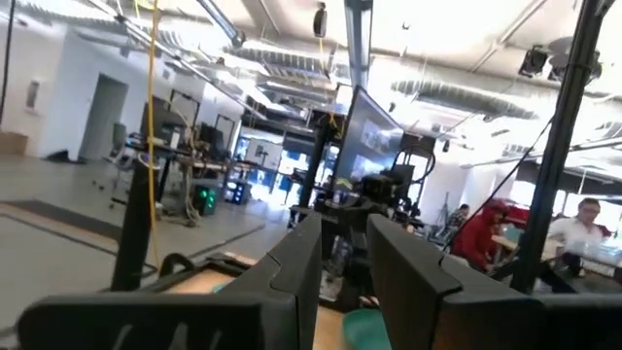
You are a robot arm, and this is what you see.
In terms of distance to the camera, between the point at column 6, row 247 and the point at column 69, row 71 the larger belongs to the point at column 69, row 71.
The depth of the point at column 220, row 133 is 18 ft.
In this image, the depth of the point at column 496, row 167 is roughly 17 ft.
The z-distance from the camera to the point at column 224, row 35 is 14 ft.
